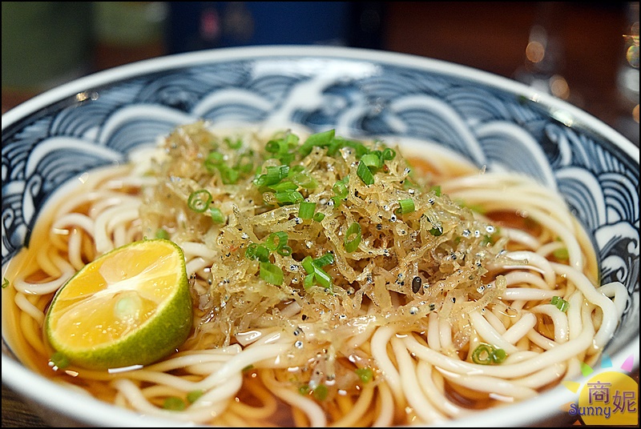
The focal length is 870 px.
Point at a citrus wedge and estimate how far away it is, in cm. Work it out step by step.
Pixel: (123, 308)
Endpoints: (53, 346), (186, 273)
Size in the image = √((186 − 53)² + (346 − 273)²) = 152 px
Physical size ≈ 3.8 cm
Depth = focal length × physical size / size in the image = 870 × 3.8 / 152 = 21.8 cm
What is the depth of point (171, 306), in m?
0.214
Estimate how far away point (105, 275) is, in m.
0.226
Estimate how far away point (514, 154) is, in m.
0.296
